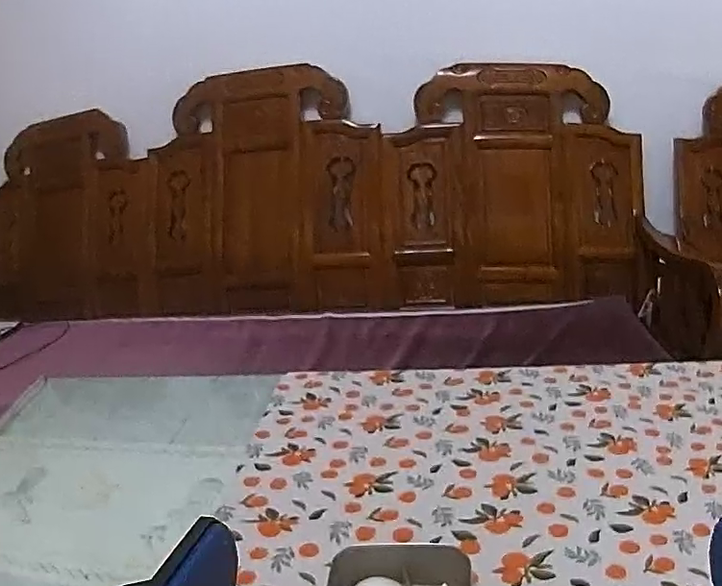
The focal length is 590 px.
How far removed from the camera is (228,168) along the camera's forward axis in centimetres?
165.1

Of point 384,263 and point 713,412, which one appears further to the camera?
point 384,263

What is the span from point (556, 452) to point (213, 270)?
3.993 ft

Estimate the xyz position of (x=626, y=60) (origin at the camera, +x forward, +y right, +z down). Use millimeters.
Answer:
(1436, 702, -669)

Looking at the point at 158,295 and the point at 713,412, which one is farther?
the point at 158,295

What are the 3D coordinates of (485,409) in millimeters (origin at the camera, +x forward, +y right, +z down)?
(814, 176, 165)

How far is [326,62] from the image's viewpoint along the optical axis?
158.1 centimetres

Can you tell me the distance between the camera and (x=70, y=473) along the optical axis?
74.7 centimetres

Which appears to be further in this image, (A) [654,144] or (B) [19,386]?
(A) [654,144]

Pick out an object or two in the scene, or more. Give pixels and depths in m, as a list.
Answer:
- worktop [112,469]: 0.751 m
- carved wooden bench [323,238]: 1.614 m
- orange-print tablecloth [573,488]: 0.617 m

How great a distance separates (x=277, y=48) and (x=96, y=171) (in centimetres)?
67.5

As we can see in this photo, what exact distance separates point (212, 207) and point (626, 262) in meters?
1.16

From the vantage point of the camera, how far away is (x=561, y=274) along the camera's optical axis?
1508 millimetres

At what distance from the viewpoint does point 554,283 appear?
1512 mm

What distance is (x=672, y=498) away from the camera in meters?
0.57

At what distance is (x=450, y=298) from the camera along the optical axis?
5.121 ft

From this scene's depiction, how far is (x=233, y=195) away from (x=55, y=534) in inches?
46.24

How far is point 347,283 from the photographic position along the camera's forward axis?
1.61 meters
